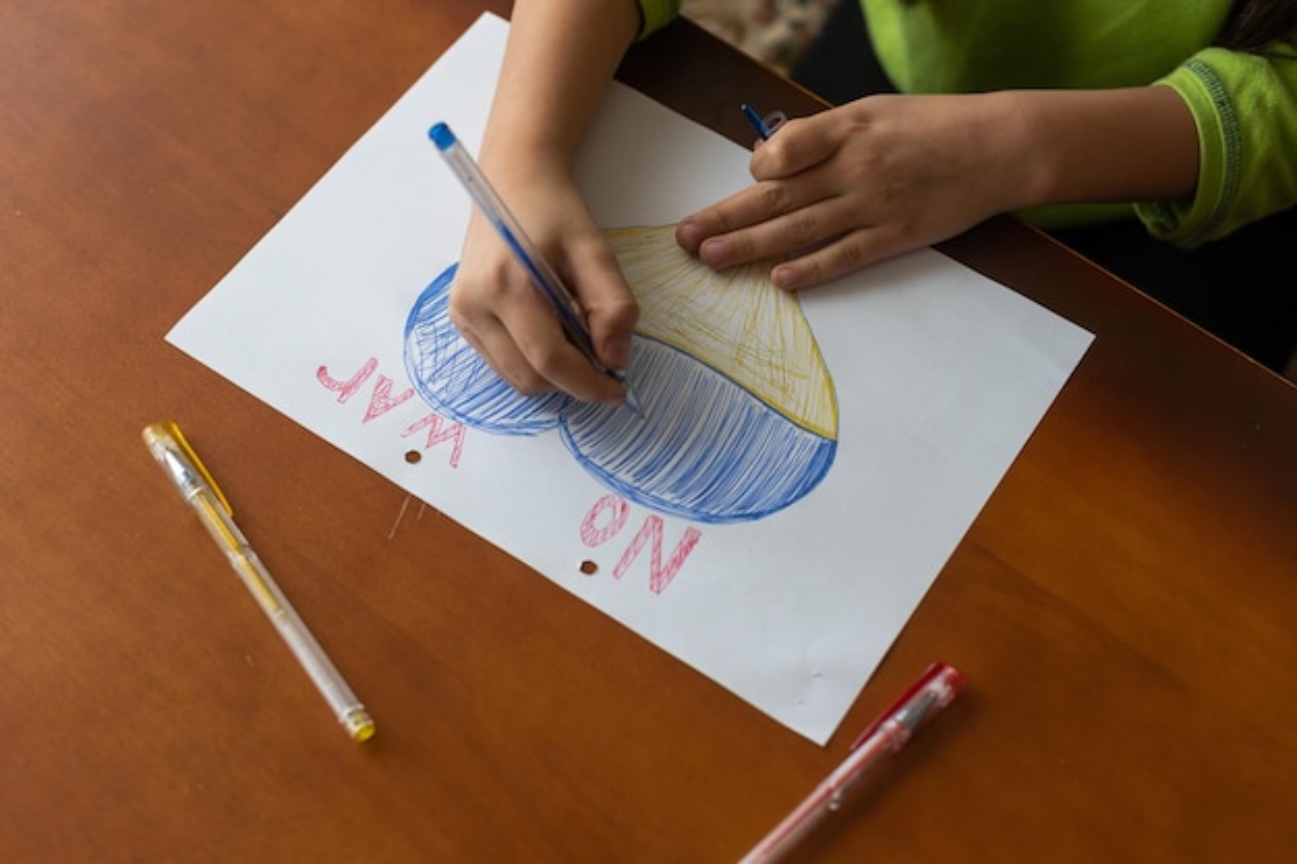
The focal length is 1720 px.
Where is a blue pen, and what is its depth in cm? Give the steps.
Position in the image: (527, 253)
Edge pixels: (436, 125), (641, 415)
Size in the image = √((641 - 436)² + (415 - 125)²) = 355 px
True size ≈ 12.8 cm
Distance from the camera = focal length × true size / size in the image = 1720 × 12.8 / 355 = 62.0 cm
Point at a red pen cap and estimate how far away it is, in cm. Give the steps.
Position in the image: (918, 703)
Edge pixels: (852, 749), (960, 672)
Size in the image = √((960 - 852)² + (749 - 672)²) = 133 px
True size ≈ 4.6 cm
Distance from the camera = focal length × true size / size in the image = 1720 × 4.6 / 133 = 59.5 cm
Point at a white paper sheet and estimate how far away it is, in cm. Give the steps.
Position in the image: (554, 502)
Edge pixels: (249, 253), (970, 521)
Size in the image = √((970 - 249)² + (521 - 253)²) = 769 px
True size ≈ 29.3 cm
Distance from the camera = focal length × true size / size in the image = 1720 × 29.3 / 769 = 65.5 cm
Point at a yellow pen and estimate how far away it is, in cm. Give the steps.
Position in the image: (255, 570)
Edge pixels: (152, 425), (367, 736)
Size in the image = √((367 - 152)² + (736 - 425)²) = 378 px
True size ≈ 13.7 cm
Distance from the camera = focal length × true size / size in the image = 1720 × 13.7 / 378 = 62.3 cm
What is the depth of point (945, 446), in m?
0.650
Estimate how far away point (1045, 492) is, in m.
0.645
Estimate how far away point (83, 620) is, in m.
0.614
